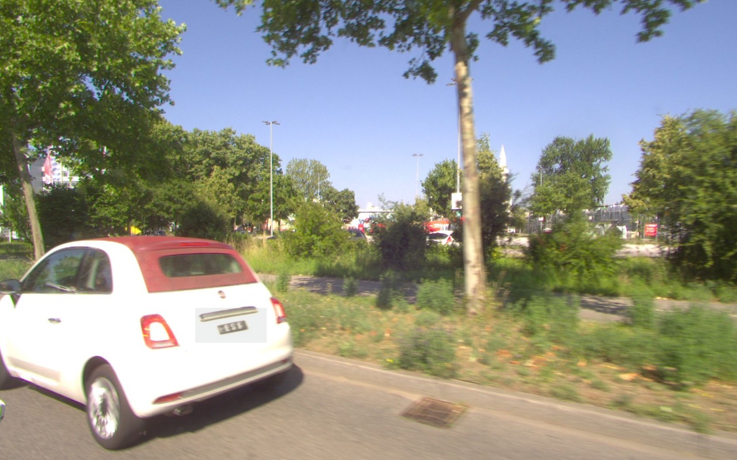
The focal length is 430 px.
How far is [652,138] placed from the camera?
16.7m

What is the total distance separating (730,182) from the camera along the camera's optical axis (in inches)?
356

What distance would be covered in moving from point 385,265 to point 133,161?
9.16 m

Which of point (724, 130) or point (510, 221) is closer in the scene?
point (724, 130)

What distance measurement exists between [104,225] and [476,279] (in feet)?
102

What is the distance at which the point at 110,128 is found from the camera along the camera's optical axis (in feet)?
42.7

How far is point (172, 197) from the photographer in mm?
63224

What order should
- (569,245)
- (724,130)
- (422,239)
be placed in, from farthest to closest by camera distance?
(422,239)
(569,245)
(724,130)

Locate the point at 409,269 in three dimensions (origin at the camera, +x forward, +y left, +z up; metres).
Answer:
(14.71, -1.43, -1.31)

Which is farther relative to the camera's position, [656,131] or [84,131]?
[656,131]

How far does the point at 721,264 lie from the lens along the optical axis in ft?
31.3

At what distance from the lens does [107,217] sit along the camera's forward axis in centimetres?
3028

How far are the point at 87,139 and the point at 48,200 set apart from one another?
19982mm

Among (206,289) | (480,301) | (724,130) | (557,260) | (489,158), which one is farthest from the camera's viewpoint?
(489,158)

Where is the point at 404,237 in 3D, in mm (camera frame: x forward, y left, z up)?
(15093, -1270, -273)

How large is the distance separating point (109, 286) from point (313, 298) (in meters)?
6.06

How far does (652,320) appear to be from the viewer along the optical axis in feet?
19.7

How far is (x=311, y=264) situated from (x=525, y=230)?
7.72 m

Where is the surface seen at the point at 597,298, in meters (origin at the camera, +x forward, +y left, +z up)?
(9.89, -5.41, -1.55)

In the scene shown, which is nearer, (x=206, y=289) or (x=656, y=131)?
(x=206, y=289)

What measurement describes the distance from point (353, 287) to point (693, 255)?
26.7 ft

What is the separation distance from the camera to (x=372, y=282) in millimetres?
13790

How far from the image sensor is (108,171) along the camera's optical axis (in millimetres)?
14408
